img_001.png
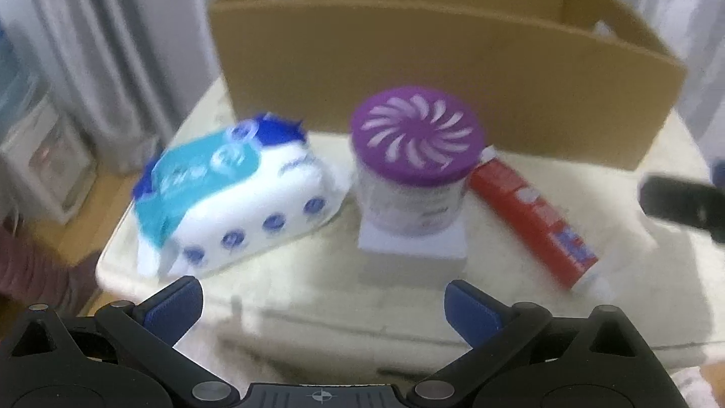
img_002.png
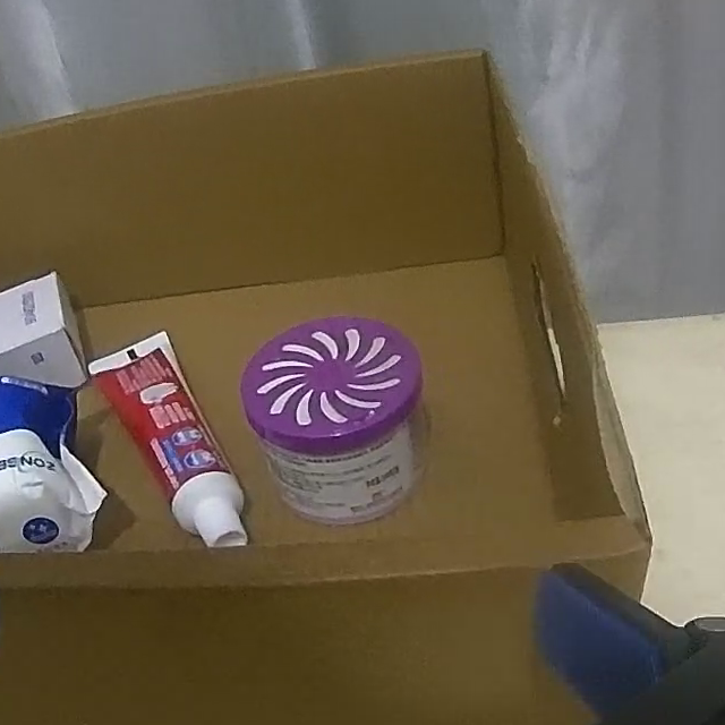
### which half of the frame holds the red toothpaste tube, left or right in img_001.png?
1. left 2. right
2. right

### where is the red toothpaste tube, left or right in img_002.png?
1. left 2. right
1. left

